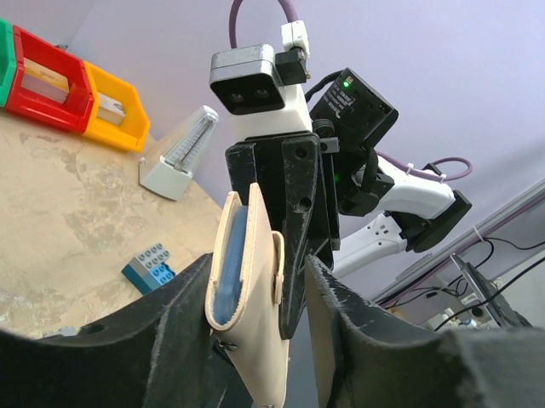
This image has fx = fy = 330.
the surface at (363, 117) z distance from camera: 28 cm
the surface at (484, 167) z distance from camera: 73 cm
the surface at (126, 225) z distance from camera: 58 cm
the surface at (145, 279) z distance from camera: 50 cm
the surface at (180, 43) z distance from camera: 79 cm
the surface at (284, 149) z distance from camera: 21 cm
camera-to-surface at (352, 148) distance: 30 cm
est. distance the surface at (363, 117) to the surface at (284, 149): 10 cm
